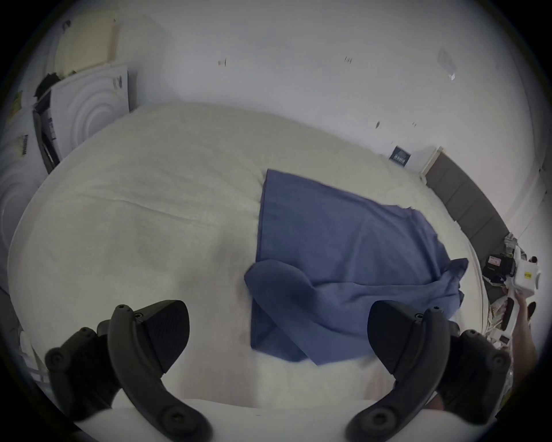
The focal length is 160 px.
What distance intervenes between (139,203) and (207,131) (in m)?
0.330

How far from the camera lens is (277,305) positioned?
0.594ft

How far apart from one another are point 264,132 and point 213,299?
1.747 feet

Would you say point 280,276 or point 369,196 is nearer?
point 280,276

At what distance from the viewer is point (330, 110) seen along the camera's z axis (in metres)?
0.776

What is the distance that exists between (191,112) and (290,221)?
662 mm

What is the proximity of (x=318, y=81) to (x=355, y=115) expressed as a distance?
299 millimetres

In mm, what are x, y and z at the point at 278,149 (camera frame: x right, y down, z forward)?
(6, -208, 445)

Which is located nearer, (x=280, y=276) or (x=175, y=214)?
(x=280, y=276)

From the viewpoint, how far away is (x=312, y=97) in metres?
0.727

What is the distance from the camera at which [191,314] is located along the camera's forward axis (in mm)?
152

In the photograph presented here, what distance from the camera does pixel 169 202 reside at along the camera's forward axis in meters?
0.235

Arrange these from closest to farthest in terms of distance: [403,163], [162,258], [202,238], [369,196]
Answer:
[162,258]
[202,238]
[369,196]
[403,163]

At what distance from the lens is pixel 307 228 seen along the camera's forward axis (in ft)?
0.909

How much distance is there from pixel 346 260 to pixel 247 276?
16.4 cm

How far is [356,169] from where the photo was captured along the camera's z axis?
1.748 feet

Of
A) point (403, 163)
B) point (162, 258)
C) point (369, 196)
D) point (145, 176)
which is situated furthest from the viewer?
point (403, 163)

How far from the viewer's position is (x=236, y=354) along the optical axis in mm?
139

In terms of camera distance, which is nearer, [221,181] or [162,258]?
[162,258]

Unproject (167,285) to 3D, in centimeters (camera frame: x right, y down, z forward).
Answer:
(-13.4, 7.9, 16.3)

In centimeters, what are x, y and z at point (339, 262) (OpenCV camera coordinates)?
(10.3, 6.6, 24.9)

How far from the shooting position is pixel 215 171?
309 millimetres

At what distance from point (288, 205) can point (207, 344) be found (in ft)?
0.816
